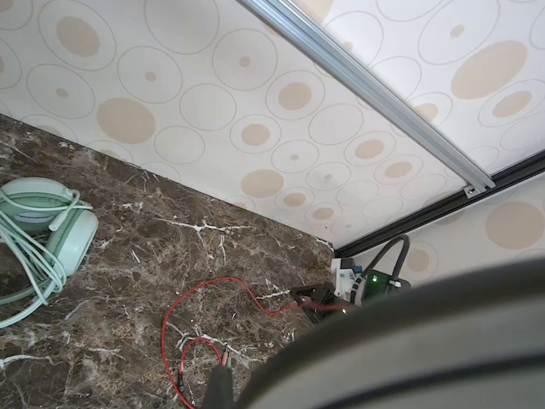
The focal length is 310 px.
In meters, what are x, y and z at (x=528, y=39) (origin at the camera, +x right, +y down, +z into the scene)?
(0.384, -0.235, 0.525)

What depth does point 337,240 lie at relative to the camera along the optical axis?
103.3 centimetres

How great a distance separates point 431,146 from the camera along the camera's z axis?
0.655m

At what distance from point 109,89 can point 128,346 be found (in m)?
0.404

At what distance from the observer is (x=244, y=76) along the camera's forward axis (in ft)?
1.721

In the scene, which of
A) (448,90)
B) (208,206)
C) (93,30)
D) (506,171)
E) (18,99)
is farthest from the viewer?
(506,171)

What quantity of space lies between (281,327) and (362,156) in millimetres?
407

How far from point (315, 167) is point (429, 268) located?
0.420 metres

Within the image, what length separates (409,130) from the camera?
24.10 inches

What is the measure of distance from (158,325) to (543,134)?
84.5 cm

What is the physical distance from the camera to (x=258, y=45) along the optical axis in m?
0.483

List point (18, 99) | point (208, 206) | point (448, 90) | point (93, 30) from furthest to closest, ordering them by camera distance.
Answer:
point (208, 206) > point (448, 90) > point (18, 99) > point (93, 30)

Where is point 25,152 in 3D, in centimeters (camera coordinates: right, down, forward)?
(-43.4, -8.6, 50.7)

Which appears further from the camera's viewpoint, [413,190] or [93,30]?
[413,190]

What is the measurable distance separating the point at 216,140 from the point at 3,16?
0.371 m

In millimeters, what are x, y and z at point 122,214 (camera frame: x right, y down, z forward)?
(-294, 19, 582)

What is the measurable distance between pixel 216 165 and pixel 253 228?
0.200m

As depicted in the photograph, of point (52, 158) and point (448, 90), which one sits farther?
point (448, 90)

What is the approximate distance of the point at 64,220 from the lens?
0.417 metres

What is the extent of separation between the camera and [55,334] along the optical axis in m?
0.430

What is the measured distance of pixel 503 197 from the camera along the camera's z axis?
807mm

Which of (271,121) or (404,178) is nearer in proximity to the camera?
(271,121)

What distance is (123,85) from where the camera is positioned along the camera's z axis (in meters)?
0.508
